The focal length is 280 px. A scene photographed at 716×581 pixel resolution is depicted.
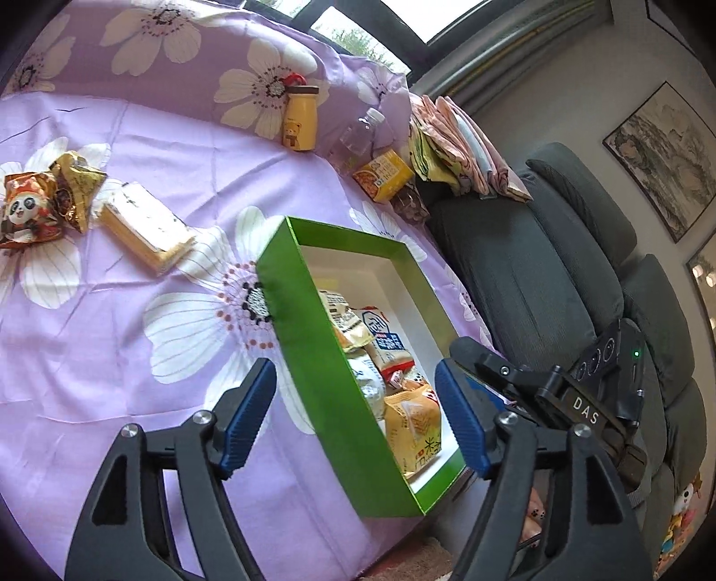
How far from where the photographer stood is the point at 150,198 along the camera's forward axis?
202mm

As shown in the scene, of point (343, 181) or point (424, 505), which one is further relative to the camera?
point (343, 181)

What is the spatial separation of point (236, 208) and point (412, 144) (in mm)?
535

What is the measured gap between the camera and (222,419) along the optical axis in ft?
0.233

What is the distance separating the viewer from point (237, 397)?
8.3 cm

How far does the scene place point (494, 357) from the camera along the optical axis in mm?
141

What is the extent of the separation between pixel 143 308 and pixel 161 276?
1.36 inches

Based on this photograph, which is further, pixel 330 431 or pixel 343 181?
pixel 343 181

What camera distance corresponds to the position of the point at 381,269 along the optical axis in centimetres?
40.7

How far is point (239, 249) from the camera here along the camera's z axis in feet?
0.887

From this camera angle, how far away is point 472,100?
102.7 cm

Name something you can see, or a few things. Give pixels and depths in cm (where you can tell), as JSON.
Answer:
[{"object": "yellow bottle", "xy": [301, 121], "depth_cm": 45.1}, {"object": "green box", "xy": [313, 358], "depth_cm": 20.7}, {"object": "clear bottle", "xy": [363, 134]}, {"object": "gold packet", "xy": [74, 188]}, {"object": "orange packet", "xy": [412, 429], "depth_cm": 22.0}, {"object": "cream-wrapped cake", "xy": [143, 228], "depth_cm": 18.4}]

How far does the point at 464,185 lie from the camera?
0.771 meters

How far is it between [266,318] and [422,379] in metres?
0.190

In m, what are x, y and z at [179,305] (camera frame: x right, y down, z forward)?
(-0.149, 0.010, 0.193)

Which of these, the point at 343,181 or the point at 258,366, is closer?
the point at 258,366

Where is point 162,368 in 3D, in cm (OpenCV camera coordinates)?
(-14.3, 5.5, 15.7)

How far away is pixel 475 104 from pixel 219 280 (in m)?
1.406
